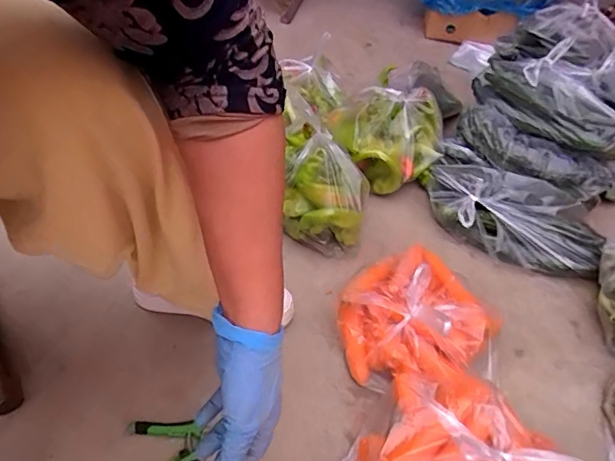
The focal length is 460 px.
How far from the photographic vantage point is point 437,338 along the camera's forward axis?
648 millimetres

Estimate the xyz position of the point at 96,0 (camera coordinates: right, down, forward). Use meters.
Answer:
(-0.105, -0.115, 0.228)

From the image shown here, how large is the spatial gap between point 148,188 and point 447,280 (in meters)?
0.526

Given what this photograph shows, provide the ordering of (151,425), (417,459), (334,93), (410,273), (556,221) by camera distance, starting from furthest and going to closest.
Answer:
(334,93) > (556,221) > (410,273) > (151,425) > (417,459)

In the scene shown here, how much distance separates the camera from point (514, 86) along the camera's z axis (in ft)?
3.703

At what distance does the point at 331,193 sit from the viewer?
0.791 metres

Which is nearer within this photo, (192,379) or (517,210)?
(192,379)

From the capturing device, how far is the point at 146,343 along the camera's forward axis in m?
0.667

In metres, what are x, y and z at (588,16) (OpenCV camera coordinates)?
(0.755, -0.576, 1.217)

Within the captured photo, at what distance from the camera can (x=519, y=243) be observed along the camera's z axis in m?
0.894

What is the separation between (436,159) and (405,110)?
13.4 cm

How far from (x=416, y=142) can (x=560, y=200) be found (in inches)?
12.65

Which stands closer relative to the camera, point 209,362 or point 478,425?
point 478,425

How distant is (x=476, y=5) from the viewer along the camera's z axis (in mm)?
2421

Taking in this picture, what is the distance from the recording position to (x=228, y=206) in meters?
0.323

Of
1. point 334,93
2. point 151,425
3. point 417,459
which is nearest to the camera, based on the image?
point 417,459

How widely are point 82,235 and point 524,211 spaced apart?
80.7cm

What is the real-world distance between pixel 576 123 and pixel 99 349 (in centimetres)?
100.1

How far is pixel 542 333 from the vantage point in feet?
2.580

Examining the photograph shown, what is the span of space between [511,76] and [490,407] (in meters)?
0.909

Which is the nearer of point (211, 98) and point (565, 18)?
point (211, 98)

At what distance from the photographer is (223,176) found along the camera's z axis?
31.8 centimetres

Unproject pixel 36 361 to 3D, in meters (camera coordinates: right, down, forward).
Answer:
(-0.385, 0.187, 0.655)
